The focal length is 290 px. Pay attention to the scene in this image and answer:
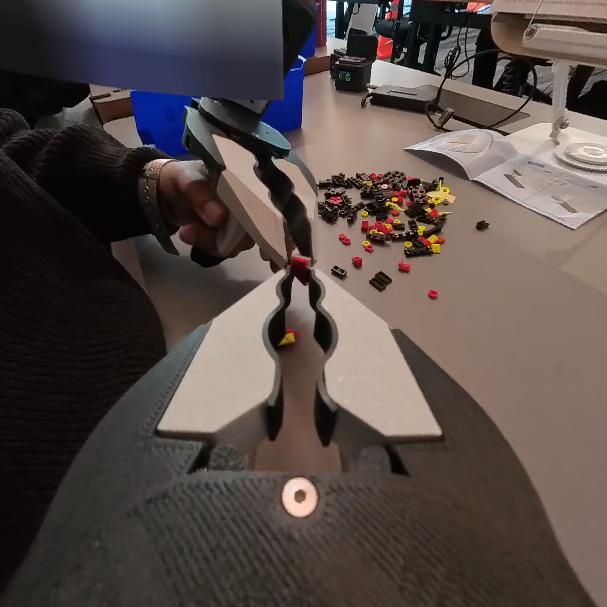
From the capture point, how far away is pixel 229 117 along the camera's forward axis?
0.655ft

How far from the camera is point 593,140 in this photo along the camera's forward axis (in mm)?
432

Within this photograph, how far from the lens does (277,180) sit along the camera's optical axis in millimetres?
196

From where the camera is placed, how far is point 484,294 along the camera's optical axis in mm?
272

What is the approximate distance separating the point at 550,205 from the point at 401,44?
2.80m

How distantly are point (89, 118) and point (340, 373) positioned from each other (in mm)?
935

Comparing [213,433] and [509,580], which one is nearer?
[509,580]

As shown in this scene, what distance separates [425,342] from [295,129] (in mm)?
489

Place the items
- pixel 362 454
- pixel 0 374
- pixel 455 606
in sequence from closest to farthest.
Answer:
pixel 455 606 → pixel 362 454 → pixel 0 374

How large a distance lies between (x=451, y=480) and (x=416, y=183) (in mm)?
398

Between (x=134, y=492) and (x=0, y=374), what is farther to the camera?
(x=0, y=374)

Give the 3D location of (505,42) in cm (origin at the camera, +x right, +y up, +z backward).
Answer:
(25.5, 32.9, -35.9)

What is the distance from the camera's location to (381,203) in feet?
1.20

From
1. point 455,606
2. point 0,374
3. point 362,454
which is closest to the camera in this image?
point 455,606

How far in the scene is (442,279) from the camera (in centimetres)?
28.7

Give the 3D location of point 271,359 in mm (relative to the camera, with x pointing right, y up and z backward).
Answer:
(-9, -16, -82)

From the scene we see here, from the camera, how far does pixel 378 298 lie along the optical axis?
0.910 ft

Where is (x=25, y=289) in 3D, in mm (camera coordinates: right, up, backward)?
(-180, 10, -188)

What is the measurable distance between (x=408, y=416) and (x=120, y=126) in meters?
0.80

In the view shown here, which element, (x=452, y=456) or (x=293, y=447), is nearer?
(x=452, y=456)

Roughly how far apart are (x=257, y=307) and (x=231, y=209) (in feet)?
0.27

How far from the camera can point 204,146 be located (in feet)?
0.54

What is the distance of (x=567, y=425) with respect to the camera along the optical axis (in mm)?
198
